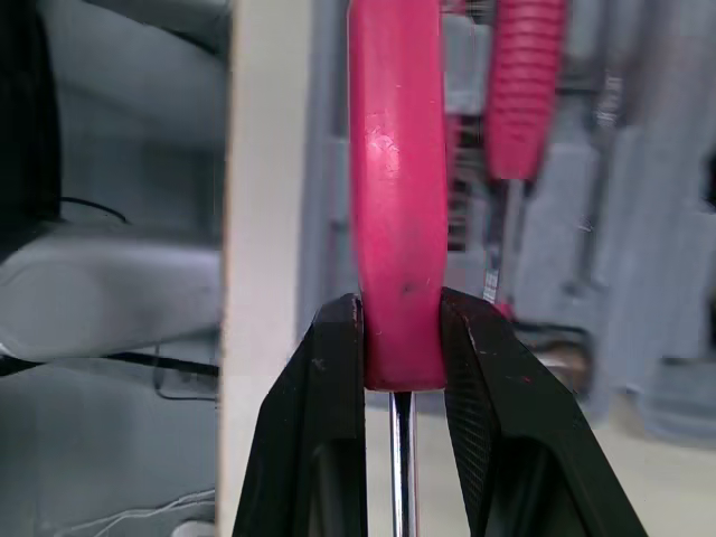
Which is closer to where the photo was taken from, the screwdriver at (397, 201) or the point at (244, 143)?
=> the screwdriver at (397, 201)
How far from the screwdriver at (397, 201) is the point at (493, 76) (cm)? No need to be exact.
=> roughly 9 cm
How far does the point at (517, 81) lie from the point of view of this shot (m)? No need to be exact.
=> roughly 0.14 m
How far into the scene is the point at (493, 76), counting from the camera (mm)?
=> roughly 145 mm
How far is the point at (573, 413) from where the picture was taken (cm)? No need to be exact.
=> roughly 6 cm
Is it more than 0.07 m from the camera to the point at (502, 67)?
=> yep
